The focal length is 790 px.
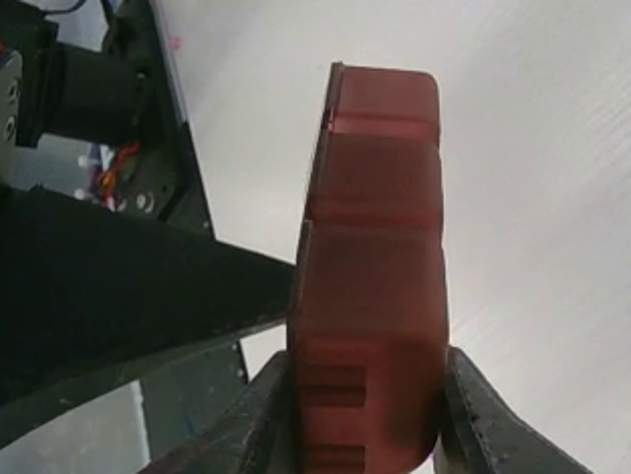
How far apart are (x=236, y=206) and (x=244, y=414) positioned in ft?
1.160

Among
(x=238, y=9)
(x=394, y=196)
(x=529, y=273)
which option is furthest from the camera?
(x=238, y=9)

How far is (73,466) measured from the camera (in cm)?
61.5

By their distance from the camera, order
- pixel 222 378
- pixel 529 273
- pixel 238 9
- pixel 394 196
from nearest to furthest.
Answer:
pixel 394 196, pixel 529 273, pixel 222 378, pixel 238 9

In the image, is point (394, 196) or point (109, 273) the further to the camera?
point (109, 273)

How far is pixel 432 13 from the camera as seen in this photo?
1.103 feet

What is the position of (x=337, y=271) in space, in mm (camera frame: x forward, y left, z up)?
(118, -3, -5)

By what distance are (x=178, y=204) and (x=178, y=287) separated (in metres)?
0.335

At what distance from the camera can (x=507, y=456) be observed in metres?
0.091

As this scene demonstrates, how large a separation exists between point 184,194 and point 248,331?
0.333 meters

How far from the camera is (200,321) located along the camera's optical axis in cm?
18.2

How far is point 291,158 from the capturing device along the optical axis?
41.6 centimetres

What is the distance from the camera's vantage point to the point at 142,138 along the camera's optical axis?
1.827 feet

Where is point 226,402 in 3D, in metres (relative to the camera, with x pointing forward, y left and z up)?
(0.439, 0.048, -0.091)

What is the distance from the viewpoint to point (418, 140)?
0.146m

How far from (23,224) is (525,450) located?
138 millimetres

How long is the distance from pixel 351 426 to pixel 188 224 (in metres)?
0.394

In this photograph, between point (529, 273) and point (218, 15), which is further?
point (218, 15)

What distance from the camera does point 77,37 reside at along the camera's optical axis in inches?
28.82

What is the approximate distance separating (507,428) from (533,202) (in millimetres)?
188

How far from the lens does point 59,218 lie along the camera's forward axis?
196 millimetres

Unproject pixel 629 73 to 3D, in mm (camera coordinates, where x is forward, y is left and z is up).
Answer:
(249, -102, 53)

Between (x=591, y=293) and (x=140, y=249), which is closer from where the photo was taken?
(x=140, y=249)
